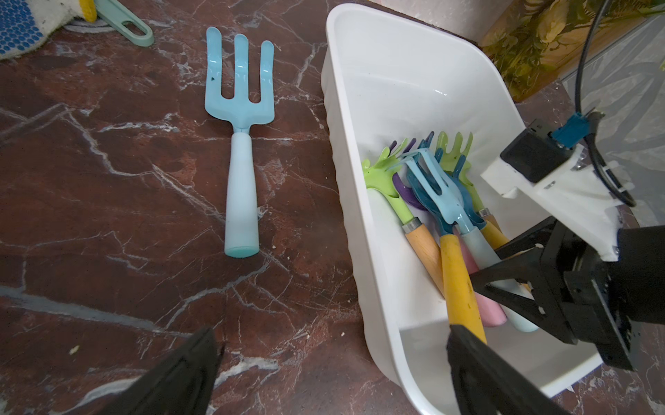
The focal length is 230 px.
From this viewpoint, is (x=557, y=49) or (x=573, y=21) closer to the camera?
(x=573, y=21)

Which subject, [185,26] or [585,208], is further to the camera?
[185,26]

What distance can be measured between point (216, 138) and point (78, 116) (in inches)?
3.95

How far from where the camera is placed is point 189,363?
7.8 centimetres

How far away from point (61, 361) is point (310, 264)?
164 millimetres

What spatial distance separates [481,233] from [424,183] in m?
0.077

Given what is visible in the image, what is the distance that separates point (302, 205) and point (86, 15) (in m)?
0.238

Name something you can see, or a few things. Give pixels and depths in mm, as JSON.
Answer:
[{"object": "storage box", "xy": [360, 71], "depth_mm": 304}]

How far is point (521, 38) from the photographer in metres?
0.397

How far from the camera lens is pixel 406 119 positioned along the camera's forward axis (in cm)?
31.9

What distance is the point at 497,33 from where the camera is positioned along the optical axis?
1.427ft

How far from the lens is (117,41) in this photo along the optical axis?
0.711 ft

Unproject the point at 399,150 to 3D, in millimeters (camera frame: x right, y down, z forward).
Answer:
(80, -61, 273)

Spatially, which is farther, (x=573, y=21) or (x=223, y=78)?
(x=573, y=21)

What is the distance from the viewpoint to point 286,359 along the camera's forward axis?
0.179 m

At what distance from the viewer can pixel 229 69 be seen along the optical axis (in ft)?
0.822

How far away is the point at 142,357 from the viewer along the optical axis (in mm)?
151

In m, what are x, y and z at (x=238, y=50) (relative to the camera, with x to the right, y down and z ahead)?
(-0.095, -0.151, 0.240)
